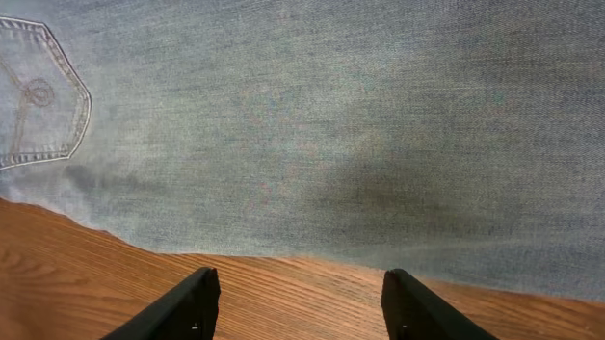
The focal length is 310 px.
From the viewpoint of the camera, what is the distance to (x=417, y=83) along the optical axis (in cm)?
17.4

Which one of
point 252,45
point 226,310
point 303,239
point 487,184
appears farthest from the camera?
point 226,310

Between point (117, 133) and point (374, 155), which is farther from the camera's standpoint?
point (117, 133)

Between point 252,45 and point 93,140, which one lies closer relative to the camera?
point 252,45

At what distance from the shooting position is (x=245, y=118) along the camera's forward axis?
8.63 inches

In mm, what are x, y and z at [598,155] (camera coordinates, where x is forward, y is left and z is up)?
(154, -146, 7)

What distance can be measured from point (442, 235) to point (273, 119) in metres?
0.13

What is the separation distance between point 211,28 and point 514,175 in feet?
0.68

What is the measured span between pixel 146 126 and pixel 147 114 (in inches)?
0.40

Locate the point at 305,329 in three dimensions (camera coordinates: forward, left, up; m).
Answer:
(0.248, -0.003, -0.128)

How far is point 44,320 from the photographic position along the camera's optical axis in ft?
1.32

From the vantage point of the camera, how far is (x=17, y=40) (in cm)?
27.6

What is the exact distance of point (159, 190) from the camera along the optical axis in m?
0.26

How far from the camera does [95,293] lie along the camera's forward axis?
1.130ft

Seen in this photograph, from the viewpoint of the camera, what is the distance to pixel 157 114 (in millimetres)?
246

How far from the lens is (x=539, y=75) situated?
0.505 ft

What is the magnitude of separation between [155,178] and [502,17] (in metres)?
0.25

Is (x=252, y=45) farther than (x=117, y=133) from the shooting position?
No

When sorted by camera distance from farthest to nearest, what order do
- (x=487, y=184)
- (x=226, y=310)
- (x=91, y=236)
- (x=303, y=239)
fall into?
(x=91, y=236)
(x=226, y=310)
(x=303, y=239)
(x=487, y=184)

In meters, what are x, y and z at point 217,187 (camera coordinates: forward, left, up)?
(0.241, 0.066, -0.013)

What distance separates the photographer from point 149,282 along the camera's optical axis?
0.30m

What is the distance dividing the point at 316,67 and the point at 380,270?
0.14 meters

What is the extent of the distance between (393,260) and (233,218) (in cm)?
12.1
